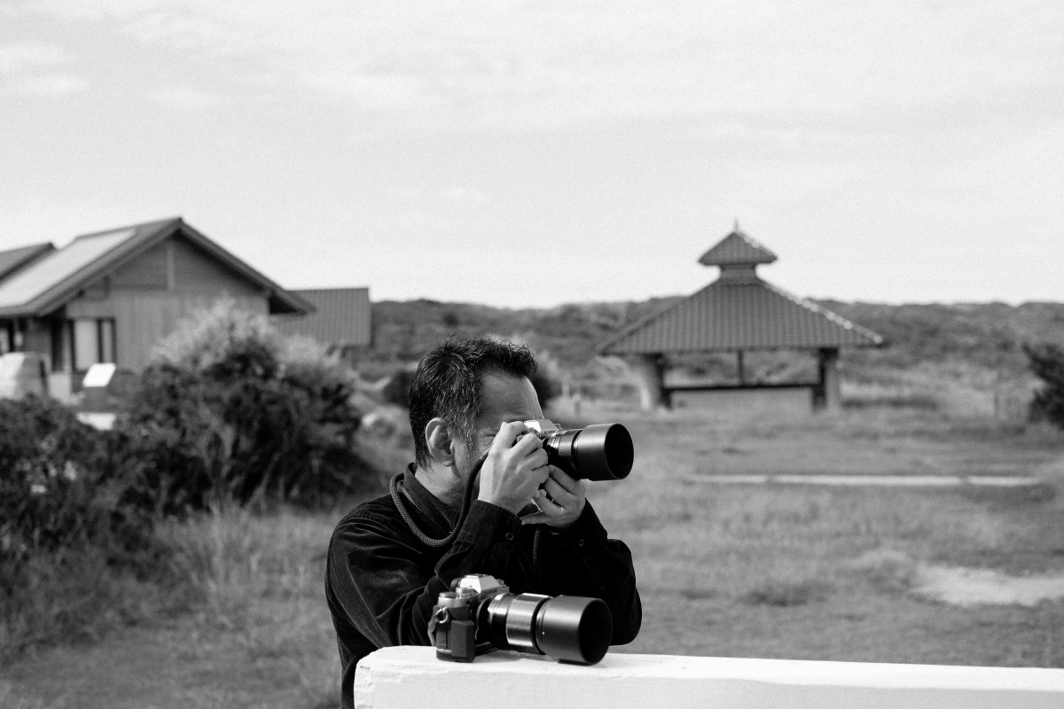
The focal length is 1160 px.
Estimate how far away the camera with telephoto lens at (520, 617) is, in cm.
167.4
